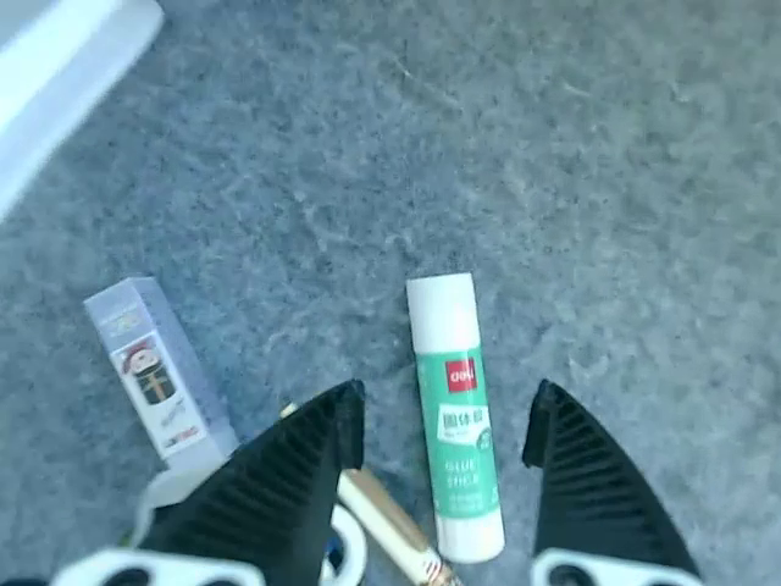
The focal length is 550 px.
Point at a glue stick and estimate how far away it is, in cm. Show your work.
Position in the image: (454, 415)
Opposite edges: (424, 423), (488, 415)
Span in pixels = √((488 - 424)² + (423 - 415)²) = 64 px
Physical span ≈ 1.9 cm
Distance = focal length · physical span / span in pixels = 550 · 1.9 / 64 = 16.3 cm
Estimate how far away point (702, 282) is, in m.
0.17
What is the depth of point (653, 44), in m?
0.17
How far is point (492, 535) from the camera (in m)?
0.16
